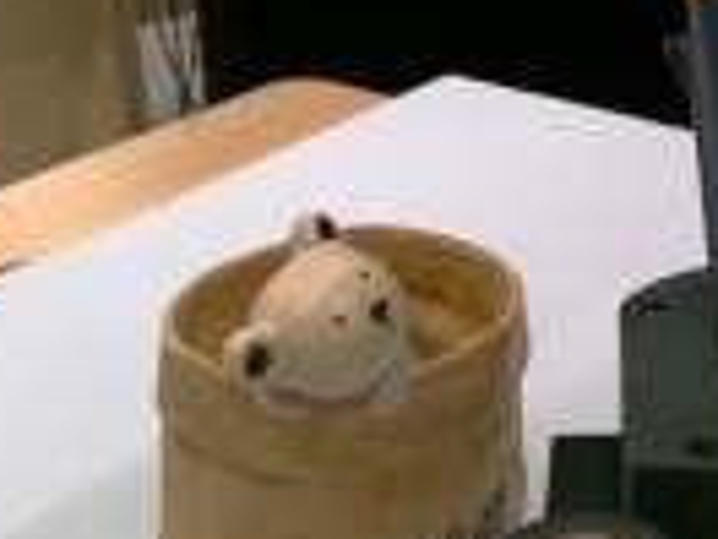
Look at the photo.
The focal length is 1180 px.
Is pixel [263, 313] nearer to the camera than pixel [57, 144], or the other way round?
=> Pixel [263, 313]
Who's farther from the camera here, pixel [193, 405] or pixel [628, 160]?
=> Pixel [628, 160]
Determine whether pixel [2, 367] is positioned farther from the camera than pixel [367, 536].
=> Yep
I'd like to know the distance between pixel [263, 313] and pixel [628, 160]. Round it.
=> About 13 inches
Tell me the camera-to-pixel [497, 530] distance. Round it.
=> About 10 inches
